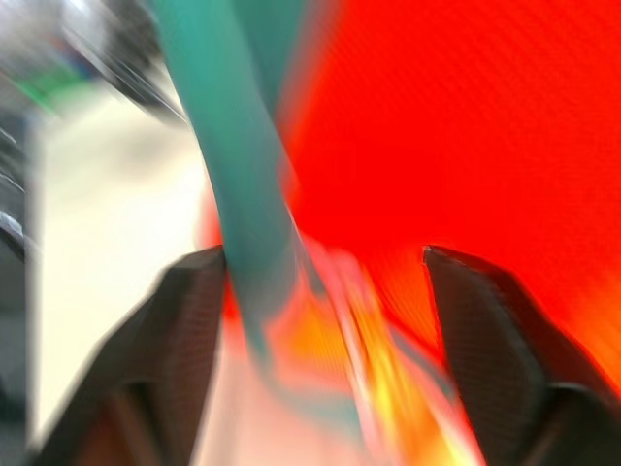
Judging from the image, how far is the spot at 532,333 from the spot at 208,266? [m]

approximately 0.062 metres

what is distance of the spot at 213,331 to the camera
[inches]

approximately 3.4 inches

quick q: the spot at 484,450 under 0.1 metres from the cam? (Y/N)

Y

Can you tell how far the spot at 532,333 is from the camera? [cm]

approximately 6.2 centimetres

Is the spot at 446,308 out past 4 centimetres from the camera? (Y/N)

Y

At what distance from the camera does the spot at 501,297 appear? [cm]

approximately 6.8 centimetres

